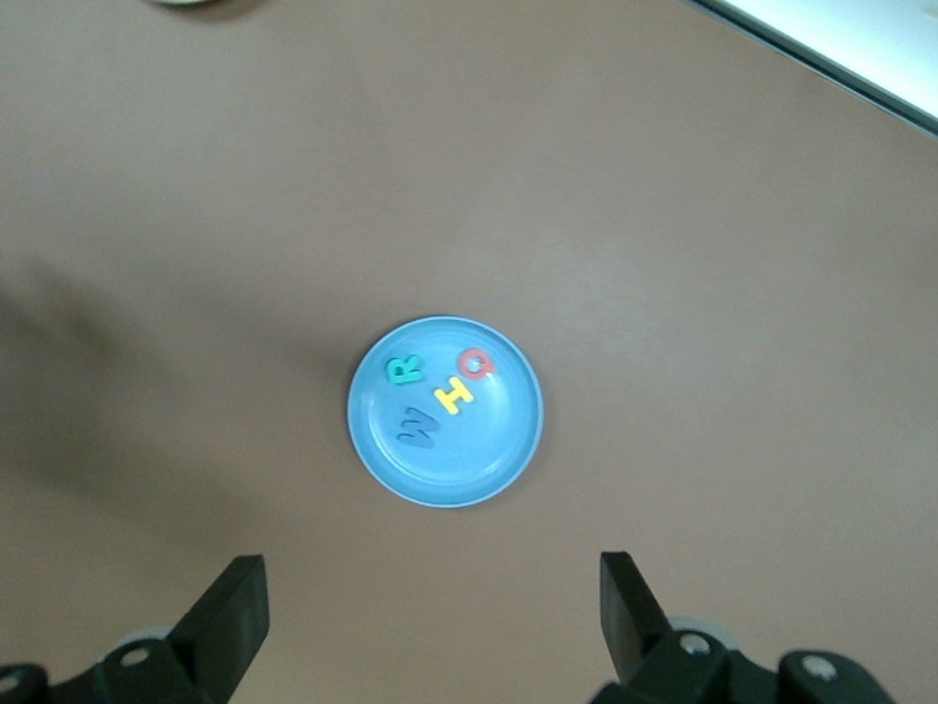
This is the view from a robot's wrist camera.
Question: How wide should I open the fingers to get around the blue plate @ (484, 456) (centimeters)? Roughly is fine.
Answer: 20 centimeters

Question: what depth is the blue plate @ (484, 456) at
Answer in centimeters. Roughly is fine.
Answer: 60 centimeters

